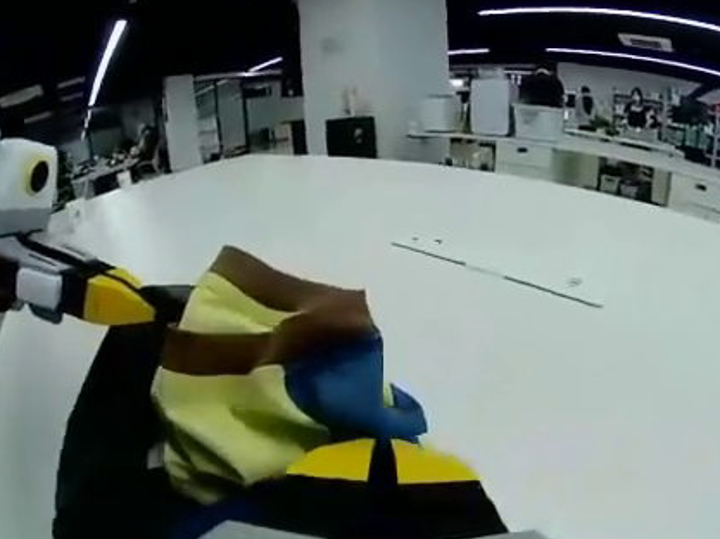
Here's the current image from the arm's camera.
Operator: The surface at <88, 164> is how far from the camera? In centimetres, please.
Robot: 440.2 centimetres
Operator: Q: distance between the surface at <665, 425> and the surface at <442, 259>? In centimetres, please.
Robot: 33.0 centimetres
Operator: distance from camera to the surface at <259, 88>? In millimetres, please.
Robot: 5593 millimetres
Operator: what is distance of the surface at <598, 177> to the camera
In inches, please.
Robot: 145.4 inches
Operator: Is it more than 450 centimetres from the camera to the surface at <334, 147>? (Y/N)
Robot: N
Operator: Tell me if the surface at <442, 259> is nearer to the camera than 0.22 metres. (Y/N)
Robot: N
